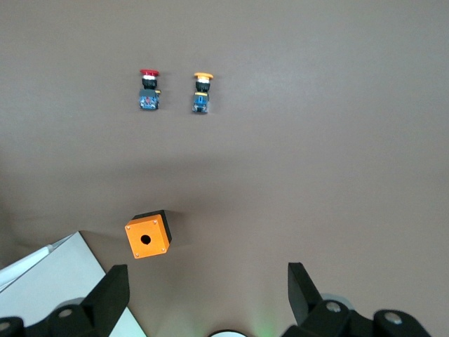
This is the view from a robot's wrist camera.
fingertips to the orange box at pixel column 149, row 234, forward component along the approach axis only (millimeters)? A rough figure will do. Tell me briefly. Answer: Approximately 399 millimeters.
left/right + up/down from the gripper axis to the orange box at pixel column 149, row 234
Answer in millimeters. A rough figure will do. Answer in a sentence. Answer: You'd move 149 millimeters left and 125 millimeters down.
